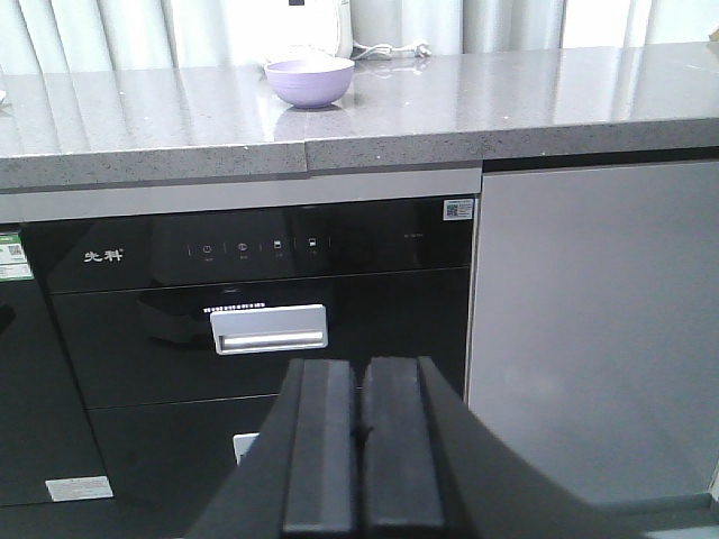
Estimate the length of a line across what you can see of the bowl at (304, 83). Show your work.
True span ≈ 11.5 cm
Edge pixels: (271, 87), (351, 78)
Apparent span = √((351 − 271)² + (87 − 78)²) = 81 px
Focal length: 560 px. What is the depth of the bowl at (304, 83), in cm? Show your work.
Distance = focal length × true span ÷ apparent span = 560 × 11.5 ÷ 81 = 79.5 cm
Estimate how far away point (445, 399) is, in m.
0.096
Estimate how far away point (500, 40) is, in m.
1.267
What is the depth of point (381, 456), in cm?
8.3
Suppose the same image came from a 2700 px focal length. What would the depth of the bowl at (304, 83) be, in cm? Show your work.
Distance = focal length × true span ÷ apparent span = 2700 × 11.5 ÷ 81 = 383.3 cm
